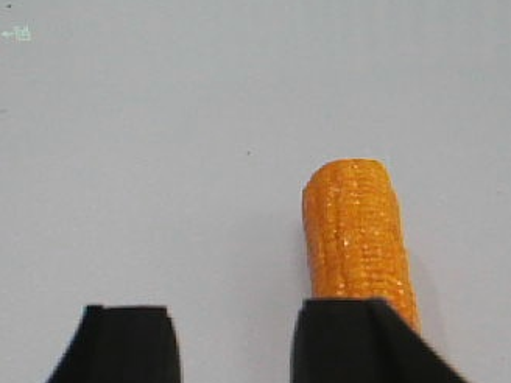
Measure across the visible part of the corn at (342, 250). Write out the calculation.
Actual span ≈ 3.9 cm
Edges: (308, 257), (401, 240)
Apparent span = √((401 − 308)² + (257 − 240)²) = 95 px
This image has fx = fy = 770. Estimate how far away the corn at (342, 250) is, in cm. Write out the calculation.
Depth = focal length × actual span ÷ apparent span = 770 × 3.9 ÷ 95 = 31.6 cm
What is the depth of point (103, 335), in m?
0.10
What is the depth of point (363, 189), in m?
0.34
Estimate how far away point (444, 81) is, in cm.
49.1
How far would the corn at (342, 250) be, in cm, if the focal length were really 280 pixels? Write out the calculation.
Depth = focal length × actual span ÷ apparent span = 280 × 3.9 ÷ 95 = 11.5 cm
